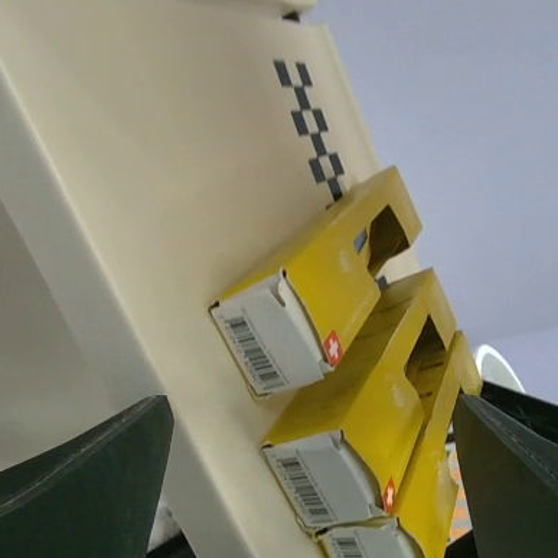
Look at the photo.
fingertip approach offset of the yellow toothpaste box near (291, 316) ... 0.033 m
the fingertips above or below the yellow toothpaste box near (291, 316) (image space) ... Below
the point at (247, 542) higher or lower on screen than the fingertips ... Lower
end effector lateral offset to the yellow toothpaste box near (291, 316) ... Left by 0.006 m
